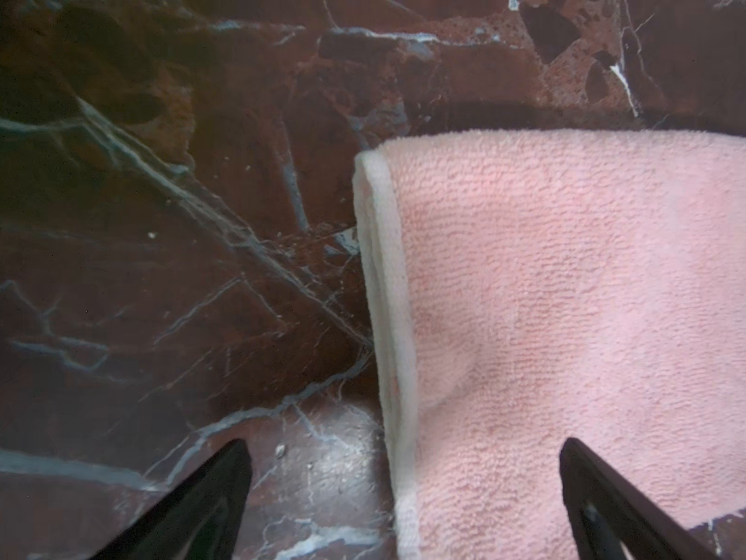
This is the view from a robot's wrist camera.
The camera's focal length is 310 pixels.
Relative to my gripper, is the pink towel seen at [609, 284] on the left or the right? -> right
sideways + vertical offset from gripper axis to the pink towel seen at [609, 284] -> Right by 9.1 cm, up by 2.4 cm
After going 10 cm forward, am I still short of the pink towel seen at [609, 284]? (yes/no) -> No
